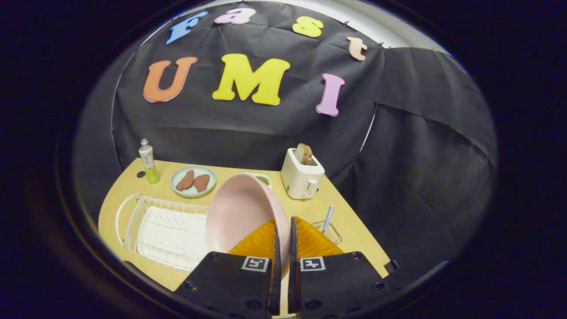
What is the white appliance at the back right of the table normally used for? It is a toaster, used for browning slices of bread.
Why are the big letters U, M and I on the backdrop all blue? They aren't; they're orange, yellow and pinkish purple.
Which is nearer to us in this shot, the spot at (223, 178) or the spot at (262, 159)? the spot at (223, 178)
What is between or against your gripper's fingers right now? The gripper appears to be holding the rim of a pink bowl.
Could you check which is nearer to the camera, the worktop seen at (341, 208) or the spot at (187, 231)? the spot at (187, 231)
